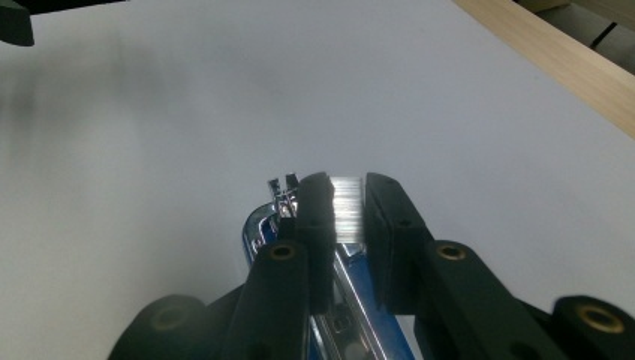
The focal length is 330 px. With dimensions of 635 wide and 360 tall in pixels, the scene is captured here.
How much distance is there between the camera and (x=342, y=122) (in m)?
0.242

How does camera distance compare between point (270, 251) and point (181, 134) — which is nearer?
point (270, 251)

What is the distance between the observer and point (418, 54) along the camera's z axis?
0.290 metres

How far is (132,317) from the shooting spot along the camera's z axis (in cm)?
16.2

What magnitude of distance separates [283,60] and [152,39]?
0.462 feet

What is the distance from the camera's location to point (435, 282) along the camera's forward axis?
0.063 meters

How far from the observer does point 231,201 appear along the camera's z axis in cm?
20.2

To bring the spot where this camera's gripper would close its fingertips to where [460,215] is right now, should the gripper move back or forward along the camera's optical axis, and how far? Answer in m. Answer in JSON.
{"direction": "forward", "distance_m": 0.079}

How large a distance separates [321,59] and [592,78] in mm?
245

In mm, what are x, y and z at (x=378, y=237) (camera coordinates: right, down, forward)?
(15, 14, 81)

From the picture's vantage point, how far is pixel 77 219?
0.648 ft

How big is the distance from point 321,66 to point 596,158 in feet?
0.693

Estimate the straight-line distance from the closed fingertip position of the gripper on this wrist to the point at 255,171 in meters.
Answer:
0.115

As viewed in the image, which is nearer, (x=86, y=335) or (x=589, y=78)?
(x=86, y=335)

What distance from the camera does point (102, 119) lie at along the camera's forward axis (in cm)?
25.2

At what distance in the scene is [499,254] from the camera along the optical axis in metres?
0.176

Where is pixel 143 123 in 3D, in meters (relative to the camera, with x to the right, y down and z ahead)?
(-0.133, -0.043, 0.248)

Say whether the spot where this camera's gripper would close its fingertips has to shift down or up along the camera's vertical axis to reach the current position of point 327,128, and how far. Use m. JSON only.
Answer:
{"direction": "up", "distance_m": 0.044}

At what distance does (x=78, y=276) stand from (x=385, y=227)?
181 millimetres

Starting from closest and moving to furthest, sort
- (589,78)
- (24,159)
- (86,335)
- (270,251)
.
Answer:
(270,251) → (86,335) → (24,159) → (589,78)

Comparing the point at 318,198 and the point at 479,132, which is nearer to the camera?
the point at 318,198

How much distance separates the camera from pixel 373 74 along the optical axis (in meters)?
0.275

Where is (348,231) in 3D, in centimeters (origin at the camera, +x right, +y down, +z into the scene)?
(0.9, 1.5, 9.1)

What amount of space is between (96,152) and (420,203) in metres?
0.225

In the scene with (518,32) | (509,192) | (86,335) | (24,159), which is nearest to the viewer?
(86,335)

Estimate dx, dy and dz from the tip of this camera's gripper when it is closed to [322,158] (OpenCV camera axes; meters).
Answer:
(-0.005, -0.021, 0.109)

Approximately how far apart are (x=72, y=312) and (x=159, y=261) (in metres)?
0.046
